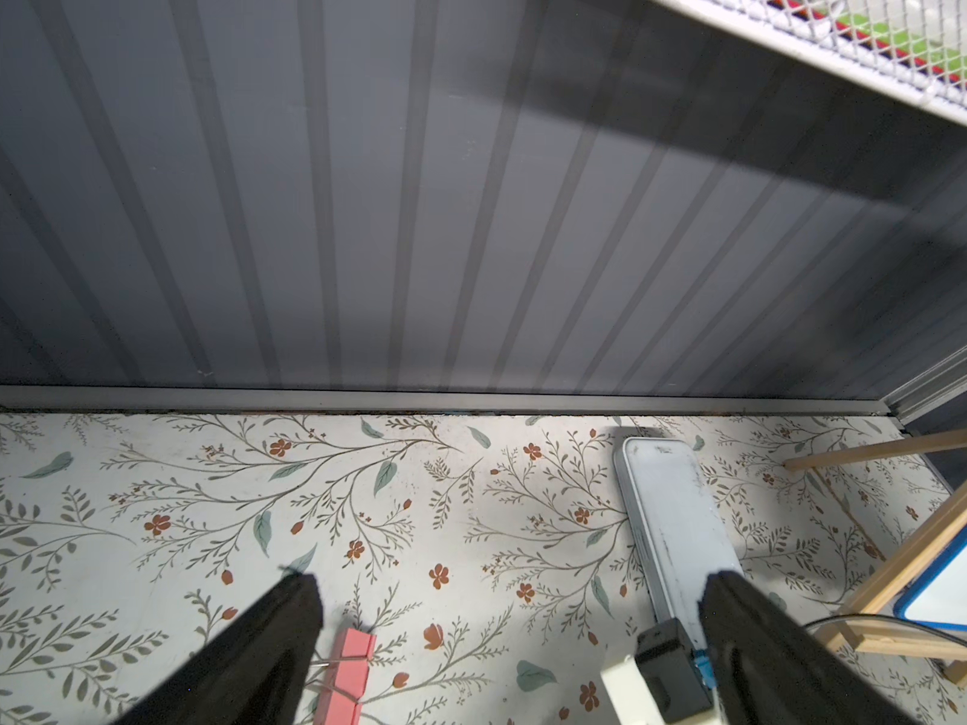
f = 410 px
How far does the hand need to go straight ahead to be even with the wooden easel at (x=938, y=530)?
147 mm.

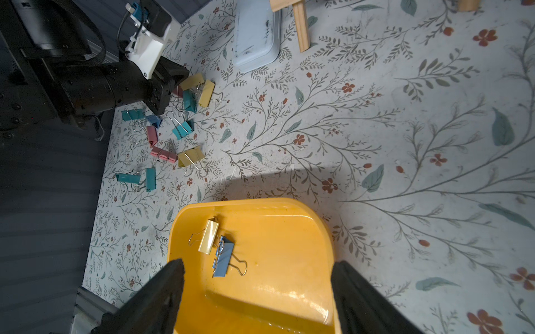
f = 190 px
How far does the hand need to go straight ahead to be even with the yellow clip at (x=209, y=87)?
368 mm.

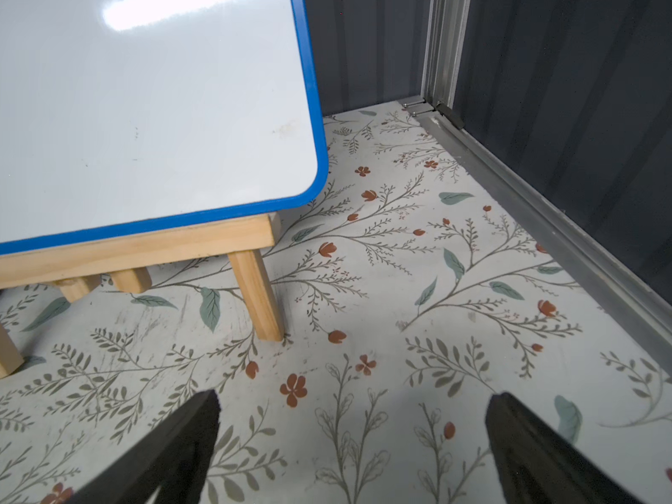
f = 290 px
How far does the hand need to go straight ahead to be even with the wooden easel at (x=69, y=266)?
51 mm.

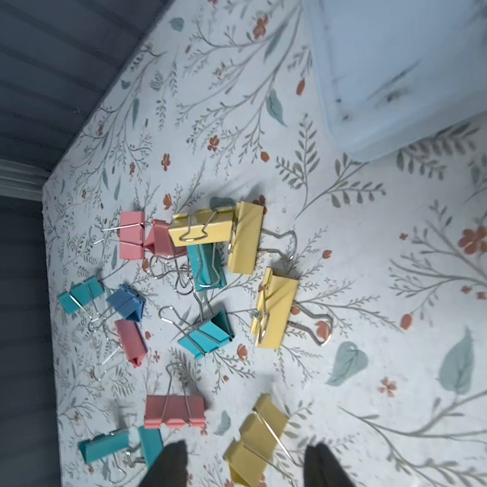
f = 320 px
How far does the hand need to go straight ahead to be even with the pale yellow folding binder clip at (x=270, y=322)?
127 mm.

